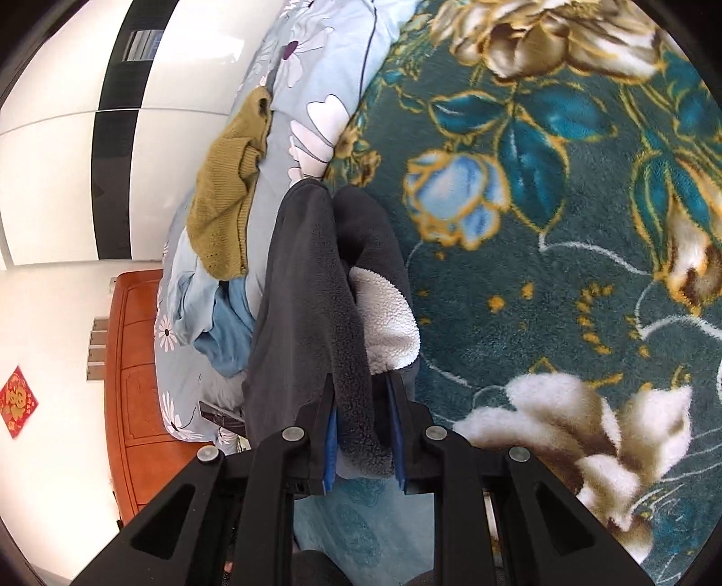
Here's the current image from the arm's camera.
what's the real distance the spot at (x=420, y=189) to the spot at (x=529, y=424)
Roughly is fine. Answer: About 16 cm.
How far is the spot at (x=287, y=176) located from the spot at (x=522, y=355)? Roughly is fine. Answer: Just about 29 cm.
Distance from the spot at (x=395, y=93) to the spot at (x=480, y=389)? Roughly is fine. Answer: Close to 23 cm.
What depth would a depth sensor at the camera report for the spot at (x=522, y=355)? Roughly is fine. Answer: Its depth is about 12 cm.
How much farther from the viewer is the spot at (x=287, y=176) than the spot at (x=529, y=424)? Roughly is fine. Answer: The spot at (x=287, y=176) is 18 cm farther back.
